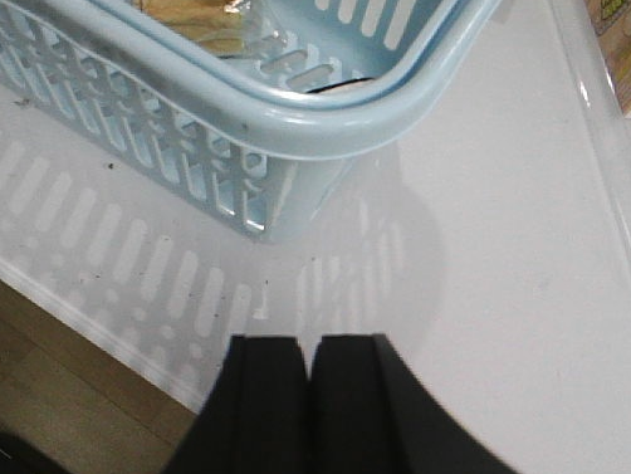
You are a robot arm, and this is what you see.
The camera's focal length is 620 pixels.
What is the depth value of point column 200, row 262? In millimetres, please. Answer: 378mm
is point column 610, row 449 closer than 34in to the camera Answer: yep
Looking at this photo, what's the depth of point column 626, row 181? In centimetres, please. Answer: 44.9cm
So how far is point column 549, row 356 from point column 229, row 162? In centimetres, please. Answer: 23.0cm
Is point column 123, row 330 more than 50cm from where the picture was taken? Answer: nope
